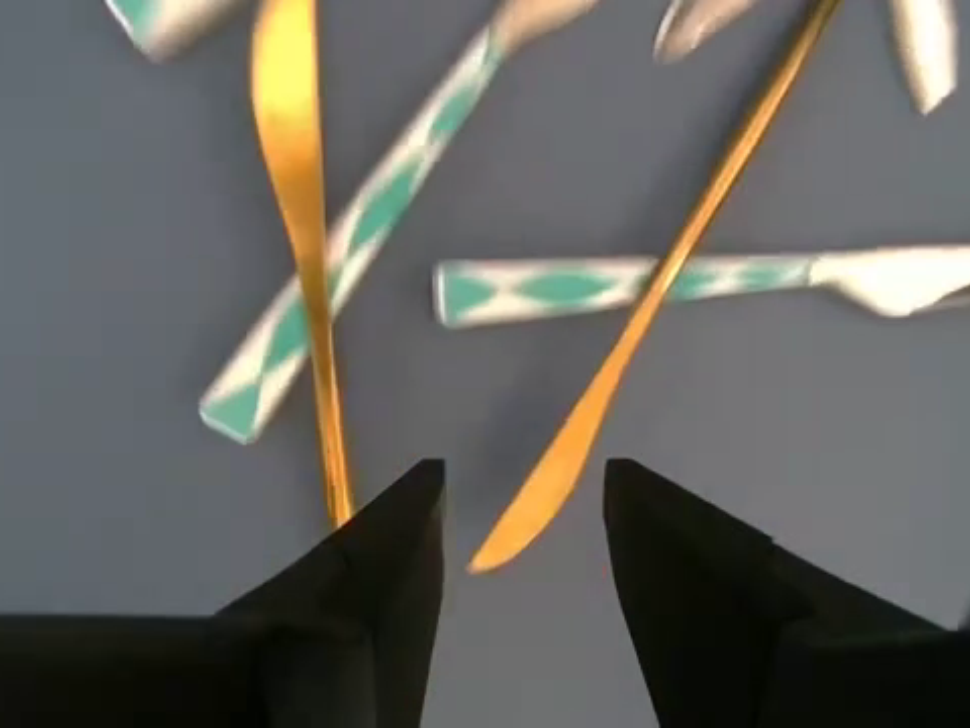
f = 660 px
Which is closest to the pincers, the thin gold utensil near (552,478) or the green-and-white-handled knife near (904,282)?
From the fingertips, the nearer of the thin gold utensil near (552,478) and the green-and-white-handled knife near (904,282) is the thin gold utensil.
